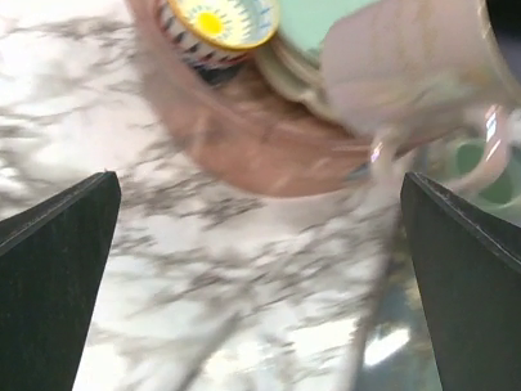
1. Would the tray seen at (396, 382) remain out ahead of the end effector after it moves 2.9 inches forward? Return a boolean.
false
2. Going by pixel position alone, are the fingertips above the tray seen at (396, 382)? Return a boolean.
true
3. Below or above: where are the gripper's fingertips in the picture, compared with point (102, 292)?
above
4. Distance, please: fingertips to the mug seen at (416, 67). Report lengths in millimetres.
about 153 millimetres
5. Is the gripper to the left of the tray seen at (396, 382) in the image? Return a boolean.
true
